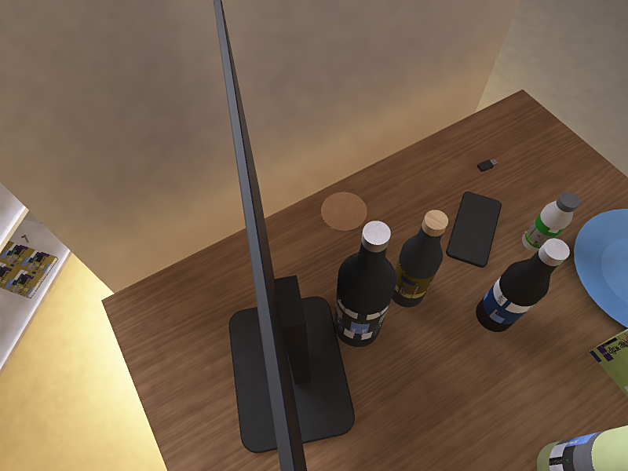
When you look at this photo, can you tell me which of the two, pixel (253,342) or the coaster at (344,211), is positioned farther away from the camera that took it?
the coaster at (344,211)
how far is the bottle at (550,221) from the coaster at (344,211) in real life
34.9 cm
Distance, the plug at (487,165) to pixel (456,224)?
16.1 cm
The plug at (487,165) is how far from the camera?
90.0 cm
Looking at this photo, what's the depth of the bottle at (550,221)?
73.3 cm
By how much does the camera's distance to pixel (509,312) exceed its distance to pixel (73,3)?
16.6 cm
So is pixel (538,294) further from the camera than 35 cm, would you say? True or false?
true
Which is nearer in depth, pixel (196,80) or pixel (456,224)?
pixel (196,80)
